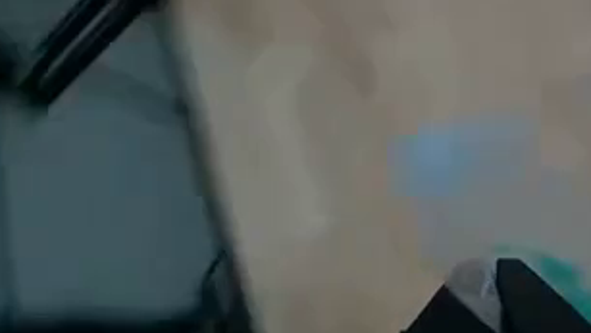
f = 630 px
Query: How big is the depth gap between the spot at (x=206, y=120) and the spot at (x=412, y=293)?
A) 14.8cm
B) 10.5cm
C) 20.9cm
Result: C) 20.9cm
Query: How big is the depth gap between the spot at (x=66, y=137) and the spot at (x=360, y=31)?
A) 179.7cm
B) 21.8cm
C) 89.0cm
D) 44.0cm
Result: A) 179.7cm
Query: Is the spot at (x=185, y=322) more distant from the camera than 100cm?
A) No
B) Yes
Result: A) No
